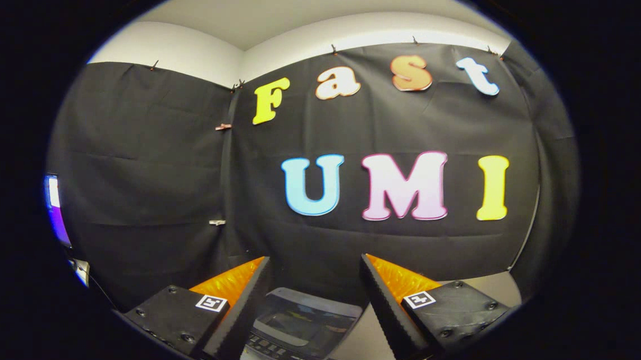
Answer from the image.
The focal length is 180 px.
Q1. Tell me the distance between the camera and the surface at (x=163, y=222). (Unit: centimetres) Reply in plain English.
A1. I'd estimate 69.6 centimetres.

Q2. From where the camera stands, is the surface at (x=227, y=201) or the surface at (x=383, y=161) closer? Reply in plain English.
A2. It looks like the surface at (x=383, y=161) is nearer.

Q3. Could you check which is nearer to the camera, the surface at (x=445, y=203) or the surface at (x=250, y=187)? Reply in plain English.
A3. I'd say the surface at (x=445, y=203).

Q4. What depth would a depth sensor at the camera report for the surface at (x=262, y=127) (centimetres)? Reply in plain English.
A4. The surface at (x=262, y=127) sits about 105.5 centimetres away.

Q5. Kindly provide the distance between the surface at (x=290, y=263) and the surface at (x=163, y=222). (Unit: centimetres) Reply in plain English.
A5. I get 75.3 centimetres.

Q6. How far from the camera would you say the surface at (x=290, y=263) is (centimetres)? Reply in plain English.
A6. It's 88.2 centimetres away.

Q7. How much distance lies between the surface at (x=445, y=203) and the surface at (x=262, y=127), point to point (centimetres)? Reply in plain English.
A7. roughly 107.6 centimetres

